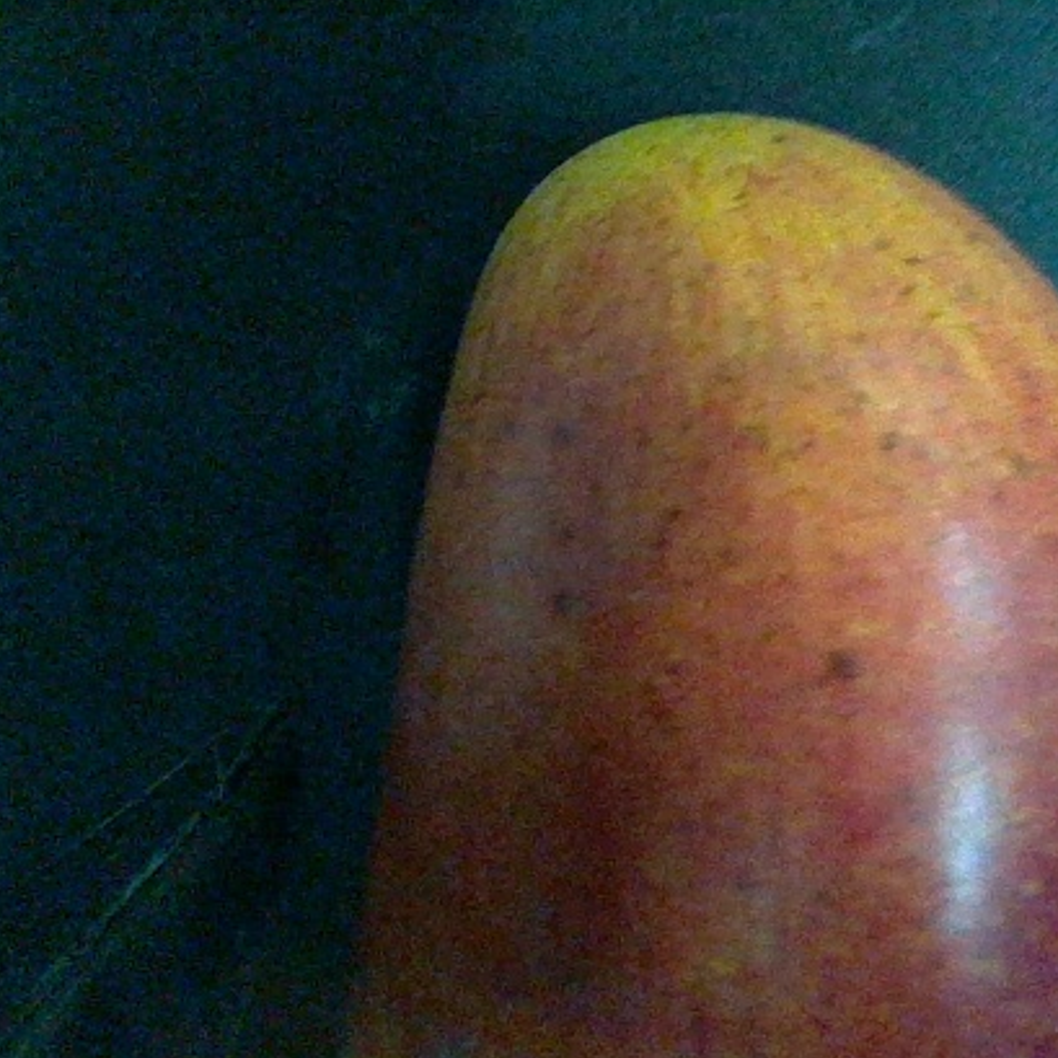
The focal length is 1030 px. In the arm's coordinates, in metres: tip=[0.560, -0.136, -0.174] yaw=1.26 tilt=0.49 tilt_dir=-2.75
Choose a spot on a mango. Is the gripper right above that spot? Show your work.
Mango: at (795, 655)
Going straight down, the gripper lands at: (720, 740)
Error right in the picture ≈ 0.014 m
Error up in the picture ≈ 0.020 m
Picture right, in the arm's axes = (cos(yaw), sin(yaw)) = (cos(1.26), sin(1.26)) = (0.306, 0.952)
Picture up, in the arm's axes = (-sin(yaw), cos(yaw)) = (-0.952, 0.306)
Move = error right × picture right + error up × picture up = 0.014 × (0.306, 0.952) + 0.020 × (-0.952, 0.306) = (-0.015, 0.019) m
Target = tip + move = (0.560, -0.136) + (-0.015, 0.019) = (0.545, -0.117) m
Length of the move = √((-0.015)² + 0.019²) = 0.024 m
Lined up (within 0.02 m)? 0.024 ≥ 0.02, so no
